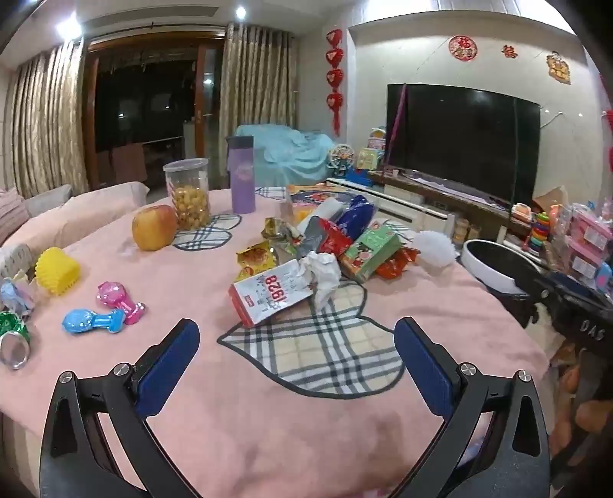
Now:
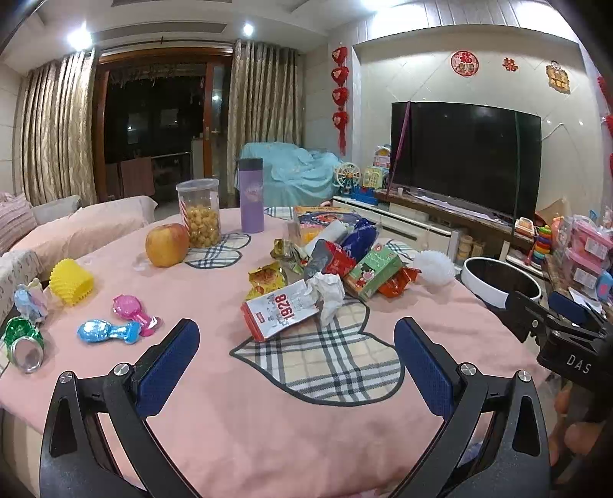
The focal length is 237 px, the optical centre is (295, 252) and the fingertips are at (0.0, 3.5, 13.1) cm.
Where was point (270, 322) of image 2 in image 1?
[260, 305]
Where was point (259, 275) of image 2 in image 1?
[248, 255]
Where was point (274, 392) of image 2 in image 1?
[265, 383]
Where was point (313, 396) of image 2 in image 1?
[308, 388]
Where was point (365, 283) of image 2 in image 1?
[362, 263]
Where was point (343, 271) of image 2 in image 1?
[338, 250]
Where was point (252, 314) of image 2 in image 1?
[240, 298]
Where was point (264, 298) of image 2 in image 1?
[254, 280]
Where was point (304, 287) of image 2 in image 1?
[297, 267]
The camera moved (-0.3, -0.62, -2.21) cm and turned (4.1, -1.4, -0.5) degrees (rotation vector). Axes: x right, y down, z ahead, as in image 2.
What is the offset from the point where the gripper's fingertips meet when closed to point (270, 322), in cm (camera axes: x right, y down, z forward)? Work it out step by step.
Match in image 1: (260, 305)
Lens distortion: small
Corrected for the turn = (260, 305) rotated by (-4.1, 1.4, 0.5) degrees = (265, 323)
Shift in x = 265 - 270 = -5 px, too small to triangulate
Depth by eye ~ 25.7 cm
Right of the camera ~ -2.7 cm
Down from the camera ~ 7.8 cm
Offset = (right, down, depth) - fingertips = (-2.7, 7.8, 25.7) - (0.0, 3.5, 13.1) = (-2.7, 4.3, 12.6) cm
Is that point where the fingertips would close? no
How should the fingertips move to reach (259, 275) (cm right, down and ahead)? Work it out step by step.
Match in image 1: (248, 255)
Lens distortion: small
Corrected for the turn = (248, 255) rotated by (-4.1, 1.4, 0.5) degrees = (254, 272)
Shift in x = 254 - 259 = -5 px, too small to triangulate
Depth by eye ~ 31.3 cm
Right of the camera = (x - centre x) * depth / focal length = (259 - 295) * 31.3 / 237 = -4.8 cm
Down from the camera = (y - centre y) * depth / focal length = (275 - 252) * 31.3 / 237 = 3.0 cm
Offset = (right, down, depth) - fingertips = (-4.8, 3.0, 31.3) - (0.0, 3.5, 13.1) = (-4.8, -0.5, 18.2) cm
Is that point where the fingertips would close? no
